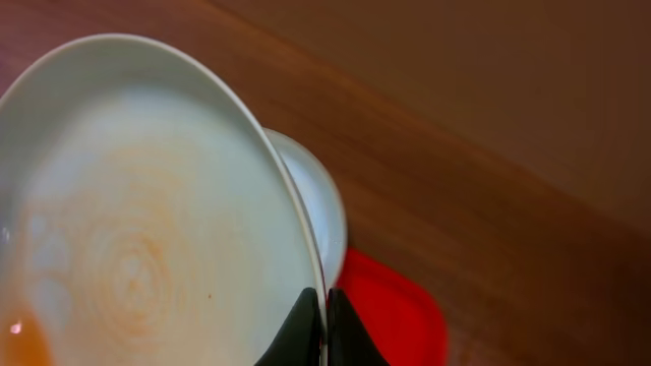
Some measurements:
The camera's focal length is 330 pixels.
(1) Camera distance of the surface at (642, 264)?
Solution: 41.7 cm.
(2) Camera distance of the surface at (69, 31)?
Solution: 33.2 cm.
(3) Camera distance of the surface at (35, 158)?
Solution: 13.2 cm.
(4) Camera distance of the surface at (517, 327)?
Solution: 33.4 cm.
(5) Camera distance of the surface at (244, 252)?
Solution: 10.1 cm.
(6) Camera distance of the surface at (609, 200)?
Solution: 41.7 cm.
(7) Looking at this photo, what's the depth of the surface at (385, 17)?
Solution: 34.2 cm.
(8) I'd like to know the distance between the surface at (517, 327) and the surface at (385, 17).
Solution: 34.7 cm.
